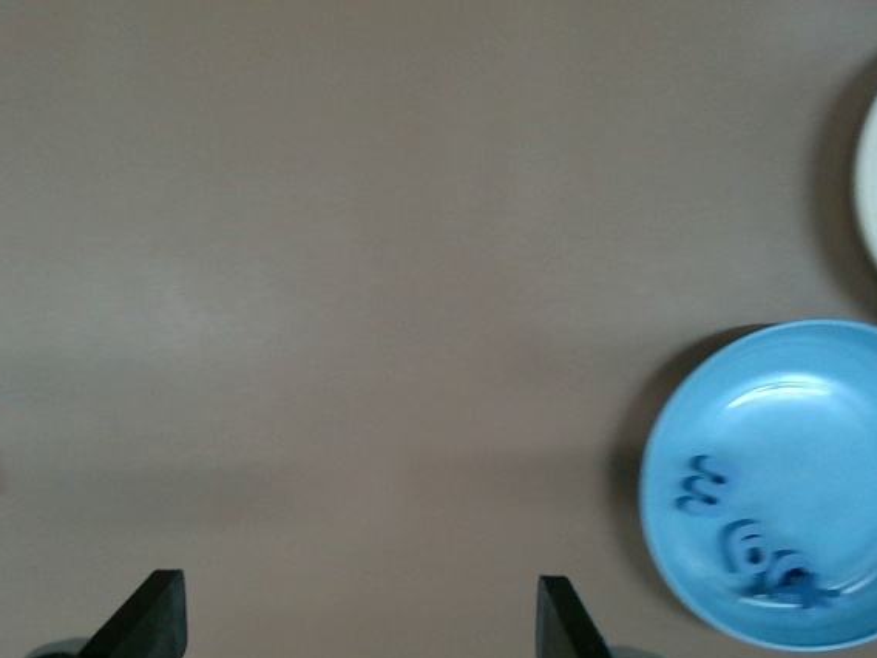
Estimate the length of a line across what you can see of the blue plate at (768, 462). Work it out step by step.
Actual size ≈ 18.8 cm
Opposite edges: (765, 329), (765, 644)
Size in the image = 644 - 329 = 315 px
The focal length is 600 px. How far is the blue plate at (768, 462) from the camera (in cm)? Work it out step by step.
Distance from the camera = focal length × actual size / size in the image = 600 × 18.8 / 315 = 35.8 cm
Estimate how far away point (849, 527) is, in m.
0.371
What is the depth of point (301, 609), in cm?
39.4
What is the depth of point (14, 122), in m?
0.380
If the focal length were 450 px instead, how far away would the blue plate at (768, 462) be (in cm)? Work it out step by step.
Distance from the camera = focal length × actual size / size in the image = 450 × 18.8 / 315 = 26.9 cm
